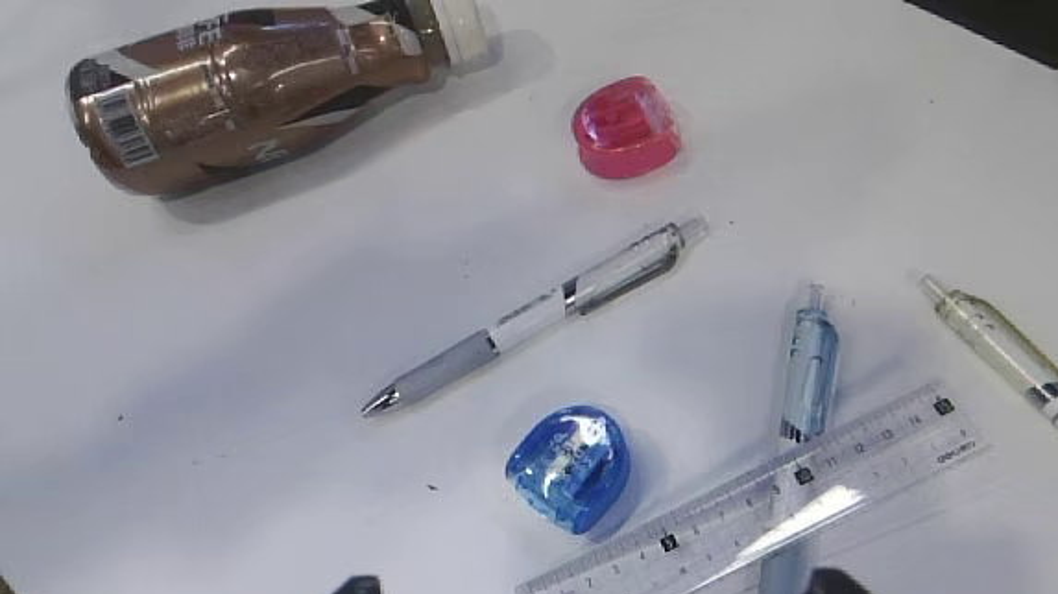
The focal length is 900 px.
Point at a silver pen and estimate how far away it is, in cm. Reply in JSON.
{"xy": [650, 257], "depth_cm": 34.5}
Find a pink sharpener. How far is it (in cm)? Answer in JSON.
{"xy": [625, 128], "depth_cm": 36.2}
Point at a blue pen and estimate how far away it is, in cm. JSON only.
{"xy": [815, 336], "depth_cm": 32.1}
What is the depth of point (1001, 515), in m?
0.294
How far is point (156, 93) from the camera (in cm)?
35.6
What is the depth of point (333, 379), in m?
0.355
